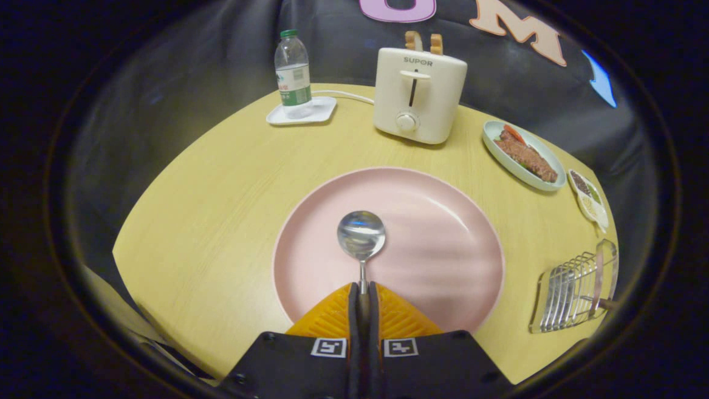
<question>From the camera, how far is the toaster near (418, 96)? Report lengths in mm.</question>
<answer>About 229mm from the camera.</answer>
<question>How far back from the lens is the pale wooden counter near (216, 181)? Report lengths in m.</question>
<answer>Looks like 0.270m.</answer>
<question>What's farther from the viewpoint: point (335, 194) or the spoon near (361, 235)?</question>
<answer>The more distant is point (335, 194).</answer>
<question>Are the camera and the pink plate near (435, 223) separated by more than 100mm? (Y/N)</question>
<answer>Y</answer>
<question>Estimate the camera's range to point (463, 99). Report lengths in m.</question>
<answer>The camera is 0.508m from point (463, 99).</answer>
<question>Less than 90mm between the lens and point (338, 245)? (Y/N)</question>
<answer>N</answer>
